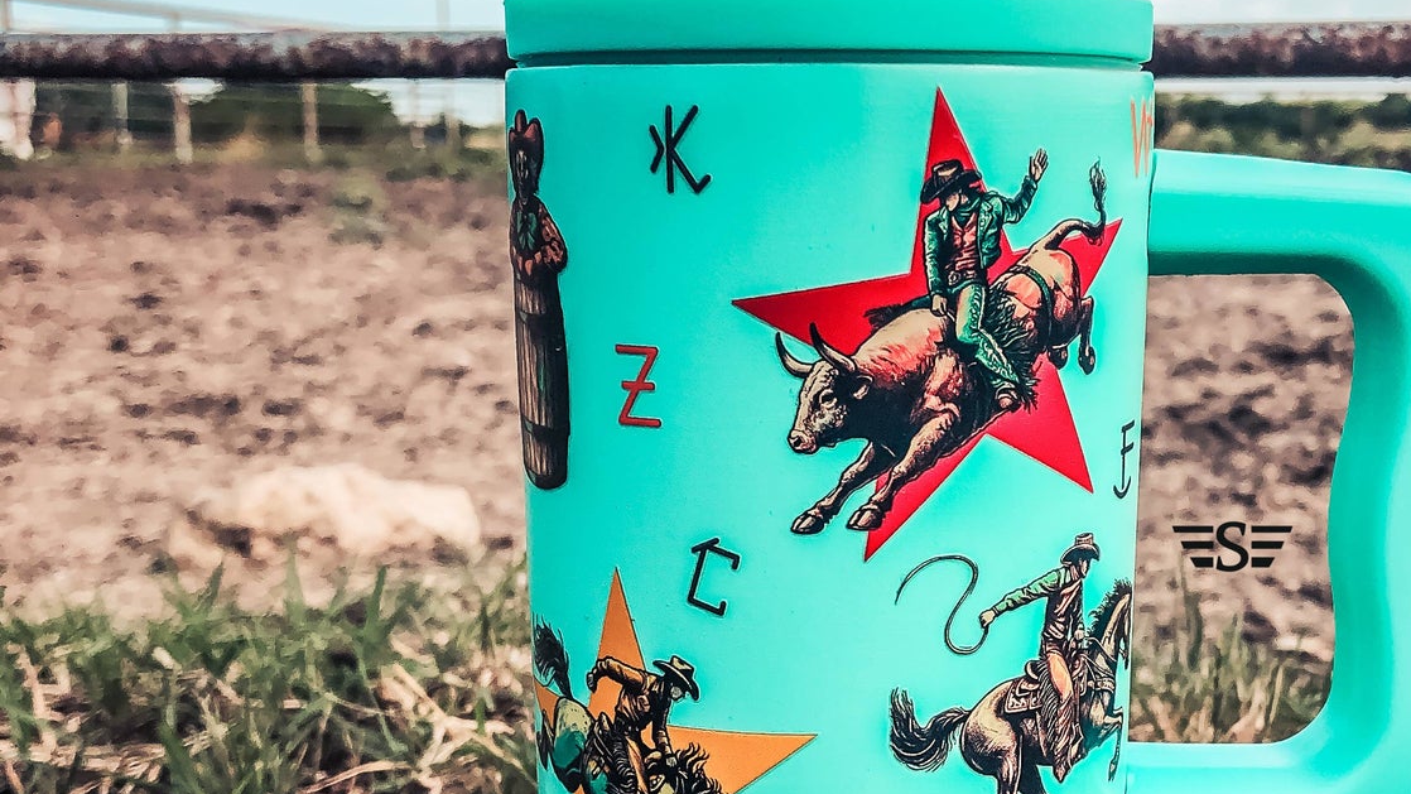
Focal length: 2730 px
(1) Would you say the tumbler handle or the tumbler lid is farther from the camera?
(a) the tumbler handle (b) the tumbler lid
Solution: a
